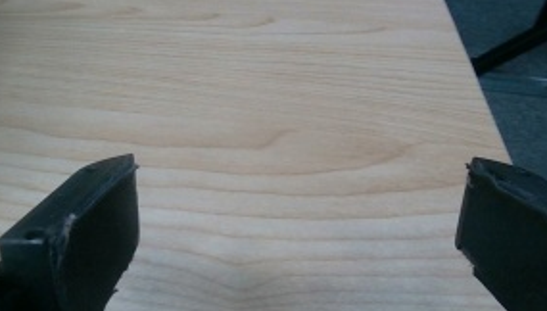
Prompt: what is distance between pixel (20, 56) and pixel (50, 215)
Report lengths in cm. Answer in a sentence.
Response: The actual distance between pixel (20, 56) and pixel (50, 215) is close to 18.4 centimeters.

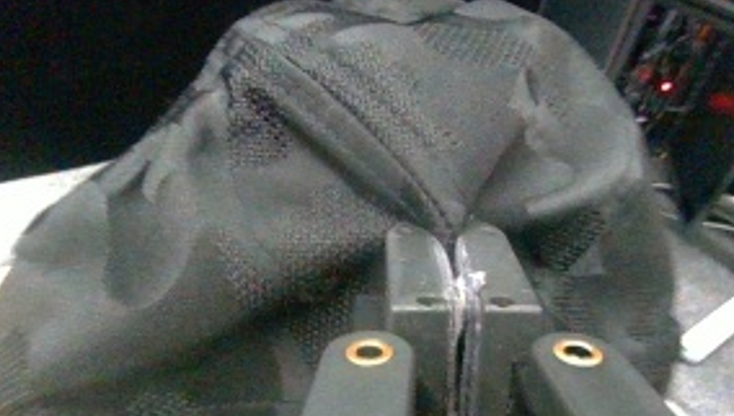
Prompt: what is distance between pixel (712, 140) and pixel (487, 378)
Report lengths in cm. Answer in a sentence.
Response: The actual distance between pixel (712, 140) and pixel (487, 378) is close to 183.1 centimeters.

